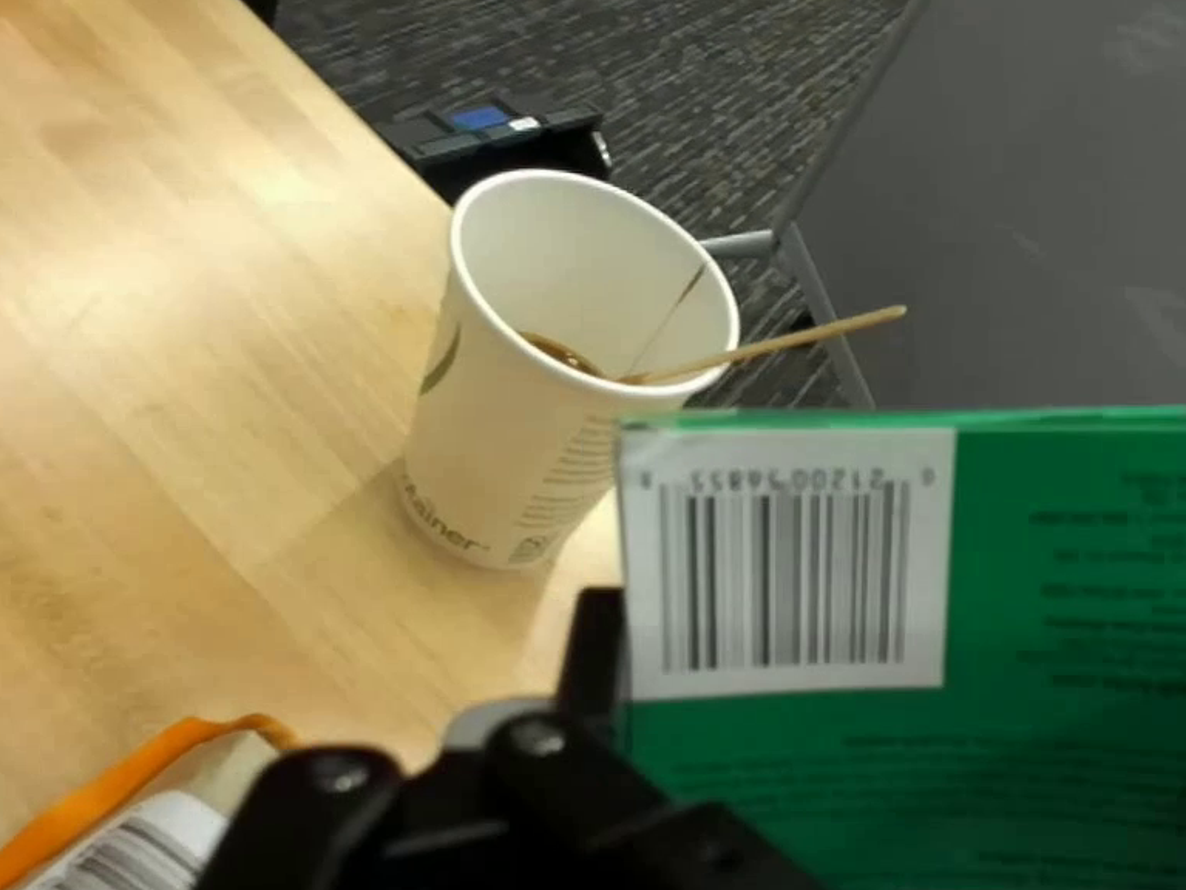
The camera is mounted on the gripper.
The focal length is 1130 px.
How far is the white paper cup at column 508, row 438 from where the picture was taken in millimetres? 320mm
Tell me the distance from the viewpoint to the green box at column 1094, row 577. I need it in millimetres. 148mm
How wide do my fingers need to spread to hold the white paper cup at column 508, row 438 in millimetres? 75mm
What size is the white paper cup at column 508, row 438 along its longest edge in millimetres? 121mm
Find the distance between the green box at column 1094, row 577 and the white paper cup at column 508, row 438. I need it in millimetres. 205mm
